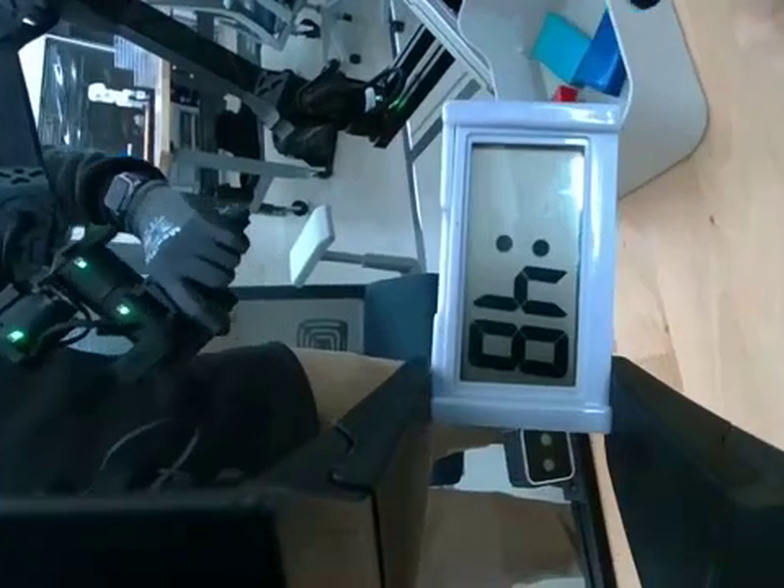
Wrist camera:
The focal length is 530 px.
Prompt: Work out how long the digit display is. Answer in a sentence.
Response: A ruler laid along the digit display would read about 4.3 cm.

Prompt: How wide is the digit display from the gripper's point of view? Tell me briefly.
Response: The breadth of the digit display is about 2.0 cm.

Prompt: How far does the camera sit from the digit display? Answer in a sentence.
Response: The camera's distance to the digit display comes out to 9.7 cm.

